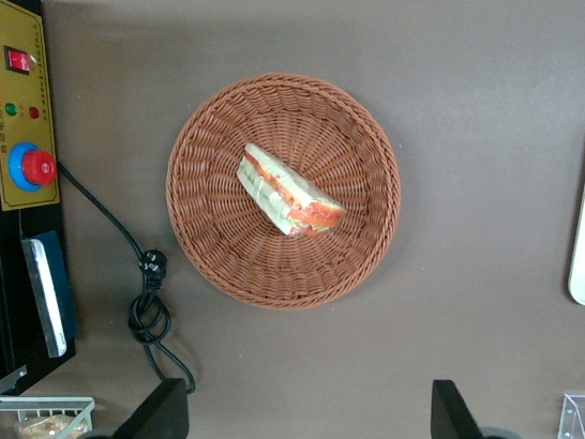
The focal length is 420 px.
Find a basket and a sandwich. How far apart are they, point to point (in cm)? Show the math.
Basket: pixel (212, 237), depth ≈ 56.1 cm
Sandwich: pixel (287, 192), depth ≈ 46.0 cm
Offset across the image ≈ 12.4 cm
Depth offset = 56.1 - 46.0 = 10.1 cm
Distance = sqrt(offset across the image^2 + depth offset^2) = sqrt(12.4^2 + 10.1^2) = 16.0 cm
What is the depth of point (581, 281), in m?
0.592
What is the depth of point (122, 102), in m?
0.548
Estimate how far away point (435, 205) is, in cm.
57.3
